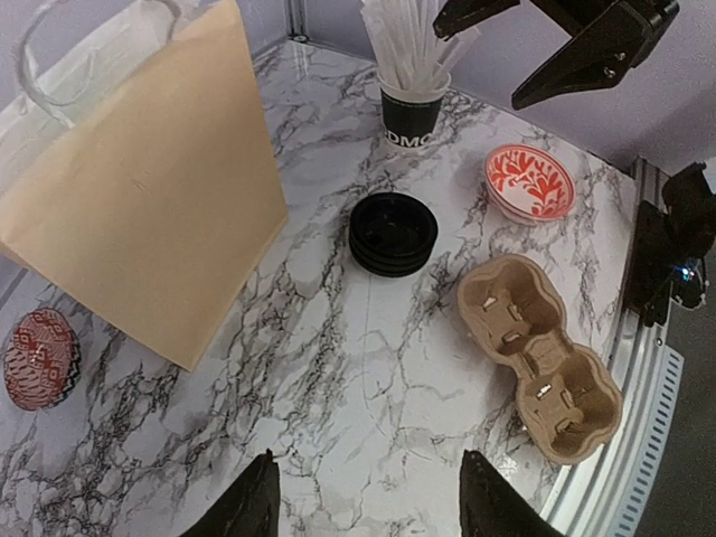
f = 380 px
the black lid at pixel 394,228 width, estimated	0.086 meters
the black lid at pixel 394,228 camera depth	0.395 meters
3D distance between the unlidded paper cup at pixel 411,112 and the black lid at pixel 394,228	0.148 meters
